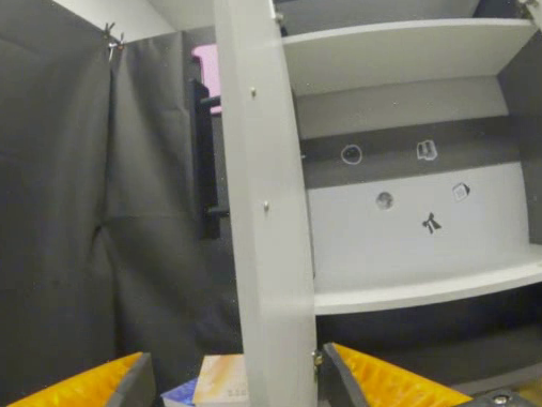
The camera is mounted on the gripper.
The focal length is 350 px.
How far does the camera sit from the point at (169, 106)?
Approx. 1225 mm
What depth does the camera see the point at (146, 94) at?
Approx. 1236 mm
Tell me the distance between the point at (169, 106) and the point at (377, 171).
Approx. 871 mm
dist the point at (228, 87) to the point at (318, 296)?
Approx. 430 mm
